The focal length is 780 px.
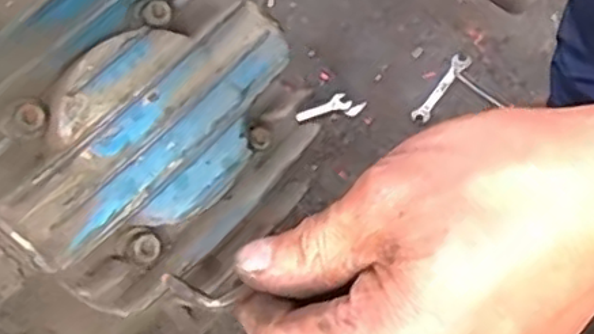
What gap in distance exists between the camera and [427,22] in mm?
1267

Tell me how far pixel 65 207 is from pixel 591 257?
163mm

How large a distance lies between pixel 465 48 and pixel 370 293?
1.069m

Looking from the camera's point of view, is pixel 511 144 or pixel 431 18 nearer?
pixel 511 144

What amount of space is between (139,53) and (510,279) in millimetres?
149

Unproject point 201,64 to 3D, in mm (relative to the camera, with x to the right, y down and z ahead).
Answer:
(-35, -38, 287)

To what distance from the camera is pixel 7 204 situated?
0.256m

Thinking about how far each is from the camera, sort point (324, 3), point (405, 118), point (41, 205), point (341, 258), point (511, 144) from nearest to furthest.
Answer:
point (511, 144) < point (341, 258) < point (41, 205) < point (405, 118) < point (324, 3)

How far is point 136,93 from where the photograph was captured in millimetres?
271

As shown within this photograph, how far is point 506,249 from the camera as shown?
0.200 meters

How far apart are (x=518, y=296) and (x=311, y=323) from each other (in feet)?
0.186

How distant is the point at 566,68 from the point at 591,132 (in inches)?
20.96

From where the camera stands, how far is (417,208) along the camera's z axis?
0.208 metres

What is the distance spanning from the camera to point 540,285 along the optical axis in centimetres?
20.0

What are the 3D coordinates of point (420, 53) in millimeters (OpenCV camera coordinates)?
(194, -178, 1233)

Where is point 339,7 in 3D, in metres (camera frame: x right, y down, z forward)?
(0.071, -0.269, 1.322)

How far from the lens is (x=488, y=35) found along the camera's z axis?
1.231 metres

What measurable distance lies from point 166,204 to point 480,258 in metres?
0.123

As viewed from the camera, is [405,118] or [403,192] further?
[405,118]

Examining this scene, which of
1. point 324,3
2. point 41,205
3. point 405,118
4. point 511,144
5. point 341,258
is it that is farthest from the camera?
point 324,3

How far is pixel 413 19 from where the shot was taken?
1.277 meters

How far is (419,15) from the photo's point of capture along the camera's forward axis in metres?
1.280

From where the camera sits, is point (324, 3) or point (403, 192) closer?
point (403, 192)
